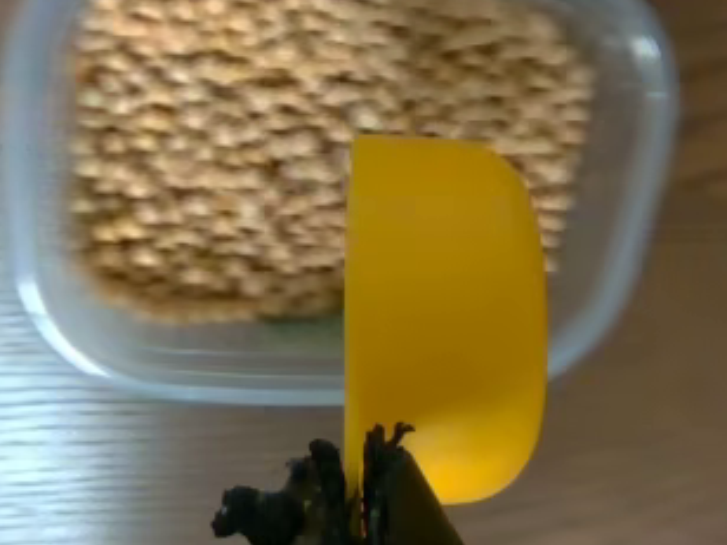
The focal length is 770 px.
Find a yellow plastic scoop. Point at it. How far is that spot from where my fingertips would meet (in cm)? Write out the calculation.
Where the fingertips would meet: pixel (330, 520), depth ≈ 9.5 cm
Yellow plastic scoop: pixel (447, 345), depth ≈ 11.3 cm
Ahead = object depth - fingertip depth = 11.3 - 9.5 = 1.8 cm
Right of the fingertips ≈ 1.7 cm
Down from the fingertips ≈ -1.9 cm
Straight-line distance = √(ahead² + right² + down²) = √(1.8² + 1.7² + (-1.9)²) = 3.1 cm
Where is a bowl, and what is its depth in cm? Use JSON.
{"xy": [249, 362], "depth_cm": 20.0}
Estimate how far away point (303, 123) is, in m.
0.199
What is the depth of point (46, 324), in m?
0.173
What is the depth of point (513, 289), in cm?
11.7
